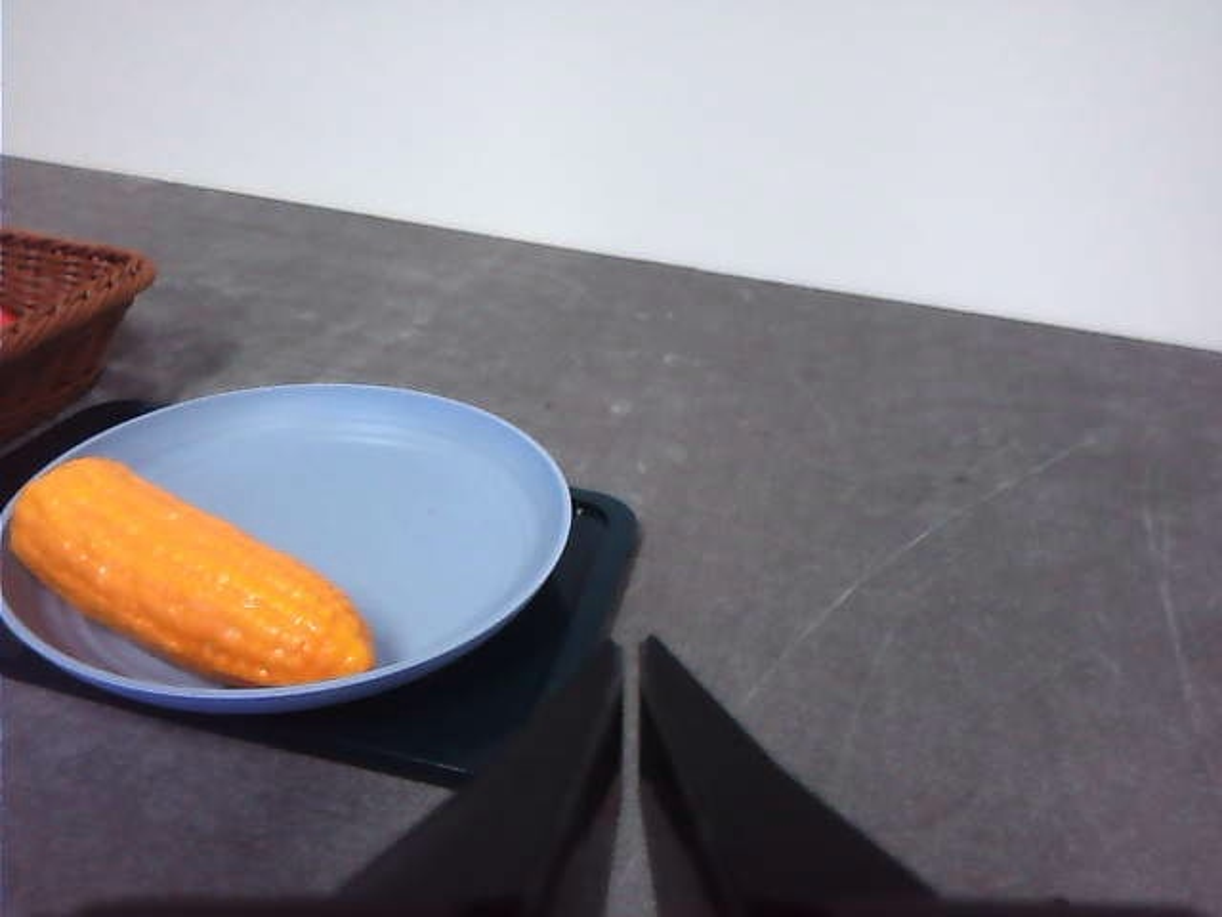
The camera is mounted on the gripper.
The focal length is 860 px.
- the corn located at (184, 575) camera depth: 10.4 inches
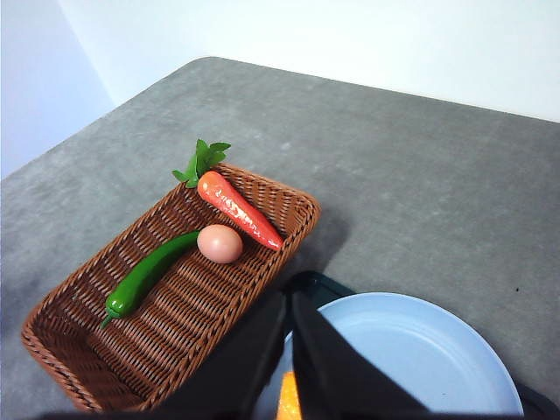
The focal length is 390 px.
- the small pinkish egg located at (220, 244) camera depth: 17.3 inches
